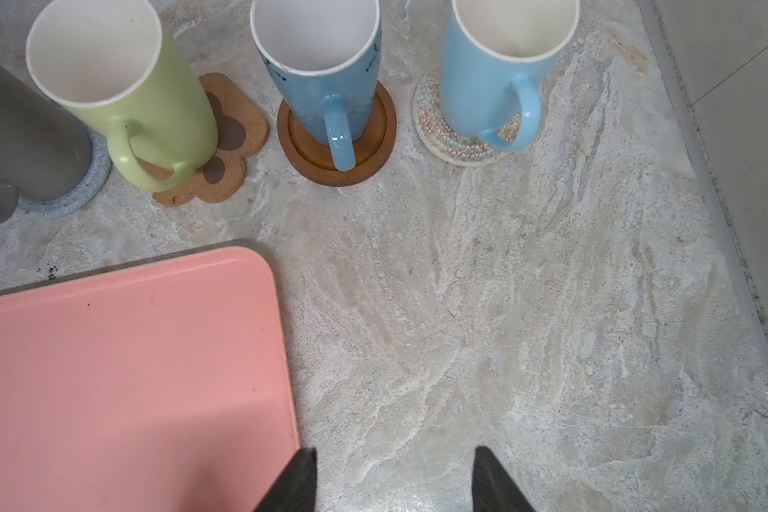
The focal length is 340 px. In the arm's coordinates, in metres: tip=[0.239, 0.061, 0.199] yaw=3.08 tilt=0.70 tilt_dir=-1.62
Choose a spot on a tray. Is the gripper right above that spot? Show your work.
Tray: pixel (74, 367)
Where the gripper would land: (386, 395)
Error right in the image ≈ -0.256 m
Error up in the image ≈ 0.024 m
Image right, in the arm's axes = (cos(yaw), sin(yaw)) = (cos(3.08), sin(3.08)) = (-0.998, 0.062)
Image up, in the arm's axes = (-sin(yaw), cos(yaw)) = (-0.062, -0.998)
Move = error right * image right + error up * image up = -0.256 * (-0.998, 0.062) + 0.024 * (-0.062, -0.998) = (0.254, -0.040) m
Goal = tip + move = (0.239, 0.061) + (0.254, -0.040) = (0.493, 0.021) m
Length of the move = sqrt(0.254^2 + (-0.040)^2) = 0.257 m
Lined up (within 0.02 m)? 0.257 >= 0.02, so no
